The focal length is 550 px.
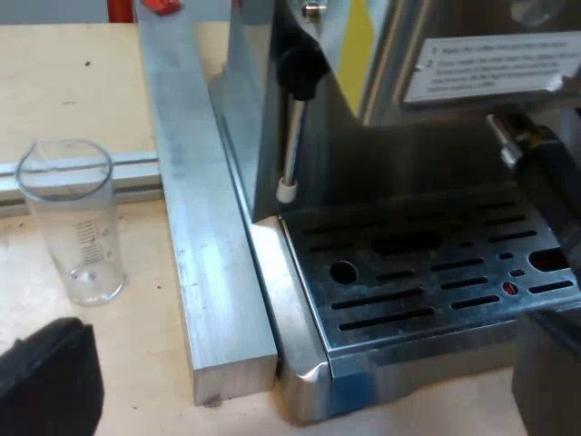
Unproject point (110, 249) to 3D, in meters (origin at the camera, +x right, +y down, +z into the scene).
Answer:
(-0.120, 0.011, 0.354)

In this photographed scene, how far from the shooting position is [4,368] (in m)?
0.095

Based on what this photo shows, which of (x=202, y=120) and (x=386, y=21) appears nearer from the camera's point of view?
(x=386, y=21)

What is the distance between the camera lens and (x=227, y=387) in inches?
13.46

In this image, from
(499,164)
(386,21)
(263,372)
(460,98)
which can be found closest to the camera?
(386,21)

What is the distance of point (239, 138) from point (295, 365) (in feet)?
0.603

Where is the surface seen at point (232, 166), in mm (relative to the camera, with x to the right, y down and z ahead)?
(-50, -50, 424)

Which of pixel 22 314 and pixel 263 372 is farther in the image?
pixel 22 314

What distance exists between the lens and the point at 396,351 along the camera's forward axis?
1.096 ft

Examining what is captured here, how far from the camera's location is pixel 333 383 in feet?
1.059

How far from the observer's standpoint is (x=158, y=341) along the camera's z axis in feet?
1.234

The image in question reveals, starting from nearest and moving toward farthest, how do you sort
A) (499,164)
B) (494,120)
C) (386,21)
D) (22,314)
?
(386,21)
(494,120)
(22,314)
(499,164)

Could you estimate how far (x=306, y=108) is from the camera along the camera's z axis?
31.5 cm

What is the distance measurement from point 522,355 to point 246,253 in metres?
0.264

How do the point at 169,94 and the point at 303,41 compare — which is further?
the point at 169,94

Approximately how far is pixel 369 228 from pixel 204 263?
0.119 meters

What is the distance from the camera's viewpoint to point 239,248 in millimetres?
373

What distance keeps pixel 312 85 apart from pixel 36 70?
1.214 ft

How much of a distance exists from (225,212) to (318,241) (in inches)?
2.77

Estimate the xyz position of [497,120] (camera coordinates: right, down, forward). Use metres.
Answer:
(0.095, -0.053, 0.265)

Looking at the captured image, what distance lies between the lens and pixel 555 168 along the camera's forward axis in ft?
0.779

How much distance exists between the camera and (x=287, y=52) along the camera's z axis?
288 millimetres

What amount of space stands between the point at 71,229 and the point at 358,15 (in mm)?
215
